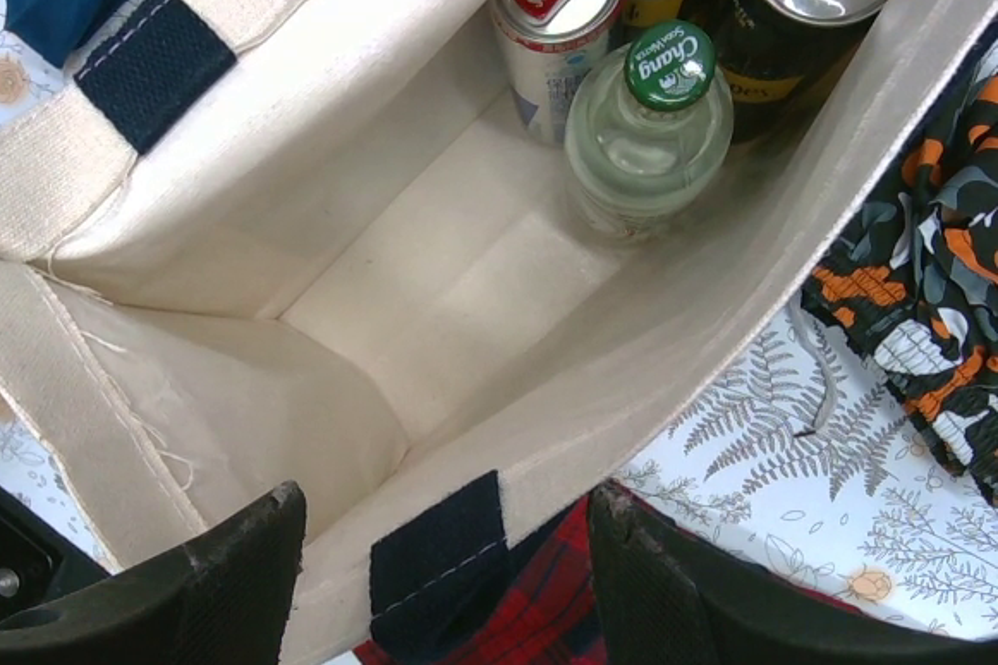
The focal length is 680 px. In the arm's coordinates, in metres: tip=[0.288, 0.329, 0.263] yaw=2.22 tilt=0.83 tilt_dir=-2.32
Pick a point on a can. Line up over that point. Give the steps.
Can: pixel (553, 30)
Spot straight below the gripper: (530, 417)
Gap right in the image ≈ 0.018 m
Gap up in the image ≈ 0.151 m
Image right, in the arm's axes = (cos(yaw), sin(yaw)) = (cos(2.22), sin(2.22)) = (-0.605, 0.797)
Image up, in the arm's axes = (-sin(yaw), cos(yaw)) = (-0.797, -0.605)
Move = gap right × image right + gap up × image up = 0.018 × (-0.605, 0.797) + 0.151 × (-0.797, -0.605) = (-0.131, -0.077) m
New position = tip + move = (0.288, 0.329) + (-0.131, -0.077) = (0.157, 0.252) m
Length of the move = √((-0.131)² + (-0.077)²) = 0.152 m
Lined up to begin with (within 0.02 m)? 0.152 ≥ 0.02, so no
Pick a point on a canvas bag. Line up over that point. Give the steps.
Canvas bag: pixel (279, 253)
Spot straight below the gripper: (530, 417)
Gap right in the image ≈ -0.115 m
Gap up in the image ≈ 0.083 m
Image right, in the arm's axes = (cos(yaw), sin(yaw)) = (cos(2.22), sin(2.22)) = (-0.605, 0.797)
Image up, in the arm's axes = (-sin(yaw), cos(yaw)) = (-0.797, -0.605)
Move = gap right × image right + gap up × image up = -0.115 × (-0.605, 0.797) + 0.083 × (-0.797, -0.605) = (0.003, -0.142) m
New position = tip + move = (0.288, 0.329) + (0.003, -0.142) = (0.291, 0.187) m
Length of the move = √(0.003² + (-0.142)²) = 0.142 m
Lined up to begin with (within 0.02 m)? 0.142 ≥ 0.02, so no
